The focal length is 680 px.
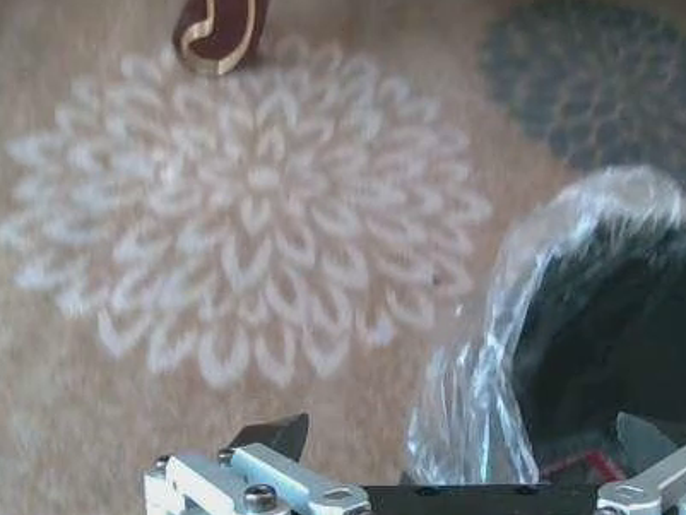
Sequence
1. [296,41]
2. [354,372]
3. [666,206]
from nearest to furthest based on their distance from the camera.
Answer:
[666,206] → [354,372] → [296,41]

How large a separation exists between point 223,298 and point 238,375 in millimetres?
76

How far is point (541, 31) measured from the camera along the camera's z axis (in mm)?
884

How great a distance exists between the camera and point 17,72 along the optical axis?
73.7cm

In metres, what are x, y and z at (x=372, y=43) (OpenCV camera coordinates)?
(0.037, -0.260, 0.829)

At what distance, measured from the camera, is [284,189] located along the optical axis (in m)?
0.681

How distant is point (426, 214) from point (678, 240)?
0.341 m

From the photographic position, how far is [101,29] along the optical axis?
790 mm

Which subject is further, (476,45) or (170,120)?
(476,45)

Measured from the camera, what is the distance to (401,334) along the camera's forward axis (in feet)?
1.958

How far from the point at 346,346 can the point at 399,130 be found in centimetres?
27.5

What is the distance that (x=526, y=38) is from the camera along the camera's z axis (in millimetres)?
870

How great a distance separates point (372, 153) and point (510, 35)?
0.990 feet

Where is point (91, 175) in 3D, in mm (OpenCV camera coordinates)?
(-234, -77, 668)

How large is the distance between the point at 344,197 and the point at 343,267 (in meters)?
0.086

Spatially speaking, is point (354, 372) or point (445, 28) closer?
point (354, 372)

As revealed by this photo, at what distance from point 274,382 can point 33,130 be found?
1.166 ft

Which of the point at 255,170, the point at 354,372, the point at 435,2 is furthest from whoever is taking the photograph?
the point at 435,2

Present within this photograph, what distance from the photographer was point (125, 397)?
0.544m

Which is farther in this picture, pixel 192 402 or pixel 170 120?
pixel 170 120

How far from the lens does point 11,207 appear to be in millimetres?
639

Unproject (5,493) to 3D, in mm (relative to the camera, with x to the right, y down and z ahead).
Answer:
(-233, 165, 496)

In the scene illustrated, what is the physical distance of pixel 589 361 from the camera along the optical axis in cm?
46.0
